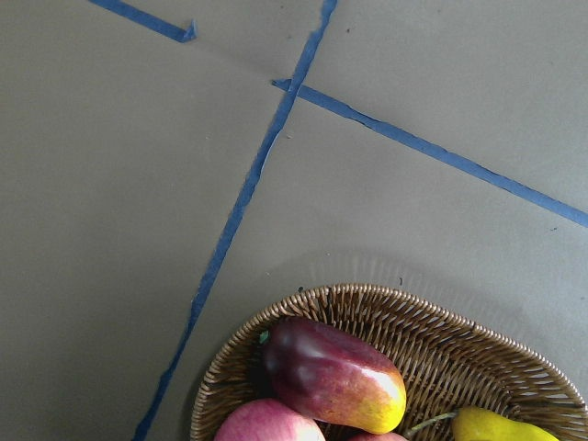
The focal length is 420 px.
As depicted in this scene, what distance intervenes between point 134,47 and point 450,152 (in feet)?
0.864

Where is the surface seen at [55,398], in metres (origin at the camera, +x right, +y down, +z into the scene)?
(-0.197, 0.147, 0.348)

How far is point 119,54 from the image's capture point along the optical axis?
33.0 centimetres

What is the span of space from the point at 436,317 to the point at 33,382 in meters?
0.326

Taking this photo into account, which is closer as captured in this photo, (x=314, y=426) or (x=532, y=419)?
(x=314, y=426)

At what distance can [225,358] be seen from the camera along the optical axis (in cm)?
30.5

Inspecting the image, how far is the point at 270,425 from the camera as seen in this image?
28.2 centimetres

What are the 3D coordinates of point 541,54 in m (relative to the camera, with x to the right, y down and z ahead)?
(0.198, -0.132, 0.340)

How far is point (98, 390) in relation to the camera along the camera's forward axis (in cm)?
34.8

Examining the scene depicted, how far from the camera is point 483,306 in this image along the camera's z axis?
0.353 meters

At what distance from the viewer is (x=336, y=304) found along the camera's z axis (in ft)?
1.053

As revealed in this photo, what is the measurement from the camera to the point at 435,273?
35.0cm

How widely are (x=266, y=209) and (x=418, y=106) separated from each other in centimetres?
14.7

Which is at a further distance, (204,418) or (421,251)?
(421,251)

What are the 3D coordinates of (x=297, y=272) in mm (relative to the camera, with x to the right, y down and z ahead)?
(2, 43, 346)

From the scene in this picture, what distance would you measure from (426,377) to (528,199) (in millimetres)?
167

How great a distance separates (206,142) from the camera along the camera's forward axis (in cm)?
33.7

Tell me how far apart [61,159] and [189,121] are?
106mm

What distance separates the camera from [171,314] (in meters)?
0.346

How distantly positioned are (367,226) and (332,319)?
79 mm

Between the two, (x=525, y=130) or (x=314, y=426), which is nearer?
(x=314, y=426)
